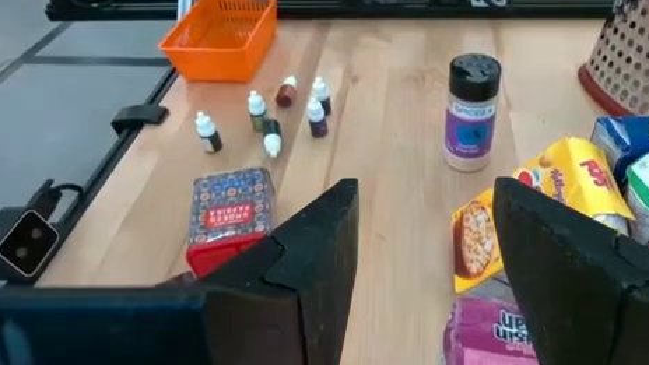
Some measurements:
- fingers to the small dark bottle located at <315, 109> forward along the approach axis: 355 millimeters
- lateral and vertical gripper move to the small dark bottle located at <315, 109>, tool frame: 81 millimeters left; 104 millimeters down
